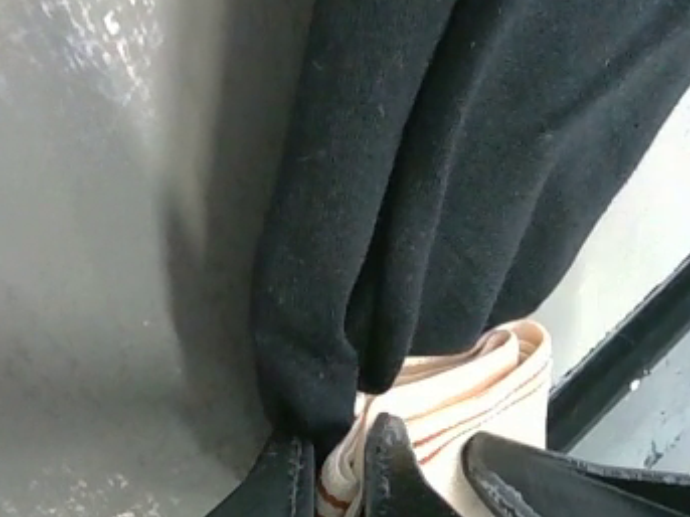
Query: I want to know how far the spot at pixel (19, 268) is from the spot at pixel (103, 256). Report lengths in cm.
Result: 1.2
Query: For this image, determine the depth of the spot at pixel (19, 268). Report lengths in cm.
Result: 9.9
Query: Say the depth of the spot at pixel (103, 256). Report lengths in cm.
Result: 10.7
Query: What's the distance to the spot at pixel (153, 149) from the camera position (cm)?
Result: 10.5
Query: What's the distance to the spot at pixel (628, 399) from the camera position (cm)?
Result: 27.1
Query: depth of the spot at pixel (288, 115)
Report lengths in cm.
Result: 11.8
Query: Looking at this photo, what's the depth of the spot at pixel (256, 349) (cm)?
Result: 12.2
